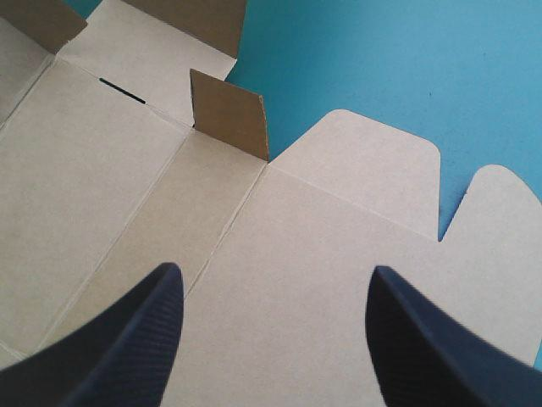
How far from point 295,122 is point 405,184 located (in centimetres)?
14.0

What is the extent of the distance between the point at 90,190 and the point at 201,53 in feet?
0.674

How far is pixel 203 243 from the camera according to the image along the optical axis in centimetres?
42.1

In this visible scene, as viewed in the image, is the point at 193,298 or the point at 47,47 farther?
the point at 47,47

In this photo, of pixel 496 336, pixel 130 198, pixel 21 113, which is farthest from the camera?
pixel 21 113

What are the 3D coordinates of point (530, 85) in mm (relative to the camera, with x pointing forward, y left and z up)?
(468, -289, 109)

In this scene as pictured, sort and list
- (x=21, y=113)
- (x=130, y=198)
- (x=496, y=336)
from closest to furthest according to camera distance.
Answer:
(x=496, y=336) < (x=130, y=198) < (x=21, y=113)

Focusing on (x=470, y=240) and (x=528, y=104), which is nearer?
(x=470, y=240)

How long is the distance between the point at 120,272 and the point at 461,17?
49.9 cm

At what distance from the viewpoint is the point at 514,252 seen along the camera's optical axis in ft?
1.262

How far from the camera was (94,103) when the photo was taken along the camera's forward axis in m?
0.524

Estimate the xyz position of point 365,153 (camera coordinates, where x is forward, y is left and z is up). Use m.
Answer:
(0.452, -0.103, 0.033)

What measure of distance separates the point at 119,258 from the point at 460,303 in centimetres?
32.3

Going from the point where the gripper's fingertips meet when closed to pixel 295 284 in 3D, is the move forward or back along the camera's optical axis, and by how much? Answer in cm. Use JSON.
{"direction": "forward", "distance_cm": 27.0}

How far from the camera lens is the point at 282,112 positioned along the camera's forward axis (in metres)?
0.490

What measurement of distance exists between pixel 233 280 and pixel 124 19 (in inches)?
13.67

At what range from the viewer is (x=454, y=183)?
1.388 ft

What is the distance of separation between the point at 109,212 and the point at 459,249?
1.158 ft

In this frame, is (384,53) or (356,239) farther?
(384,53)

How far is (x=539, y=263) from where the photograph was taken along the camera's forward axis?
0.378 meters

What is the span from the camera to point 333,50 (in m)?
0.526

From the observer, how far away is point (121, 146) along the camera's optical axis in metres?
0.490

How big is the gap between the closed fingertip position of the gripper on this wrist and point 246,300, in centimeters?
27.9

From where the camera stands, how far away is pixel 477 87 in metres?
0.475

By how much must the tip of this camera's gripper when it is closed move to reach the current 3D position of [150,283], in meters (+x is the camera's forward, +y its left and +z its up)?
(-0.019, 0.031, 0.008)

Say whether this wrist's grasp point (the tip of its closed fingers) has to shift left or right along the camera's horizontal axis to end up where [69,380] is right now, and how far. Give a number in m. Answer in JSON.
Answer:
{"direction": "left", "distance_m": 0.032}

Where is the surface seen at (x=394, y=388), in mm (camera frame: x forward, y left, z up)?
(99, -29, -48)
